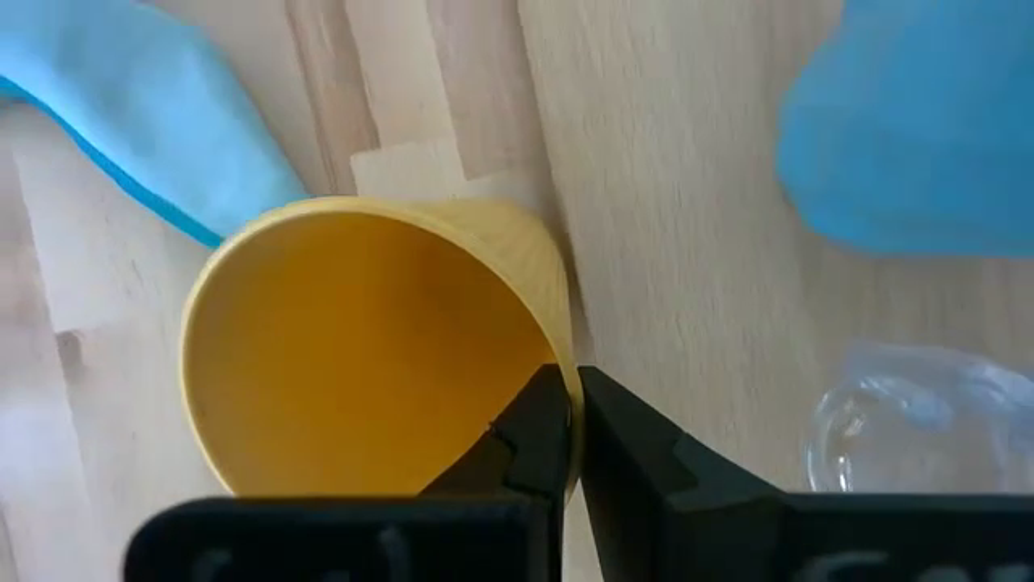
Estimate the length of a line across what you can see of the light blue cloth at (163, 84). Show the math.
Physical size ≈ 6.3 cm
Opposite edges: (100, 167), (201, 34)
Size in pixels = √((201 - 100)² + (167 - 34)²) = 167 px
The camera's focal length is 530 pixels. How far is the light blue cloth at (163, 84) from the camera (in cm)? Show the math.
Distance = focal length × physical size / size in pixels = 530 × 6.3 / 167 = 20.0 cm
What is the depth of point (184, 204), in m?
0.197
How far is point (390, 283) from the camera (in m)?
0.157
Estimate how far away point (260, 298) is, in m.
0.114
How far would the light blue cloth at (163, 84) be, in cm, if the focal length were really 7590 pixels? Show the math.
Distance = focal length × physical size / size in pixels = 7590 × 6.3 / 167 = 286.3 cm
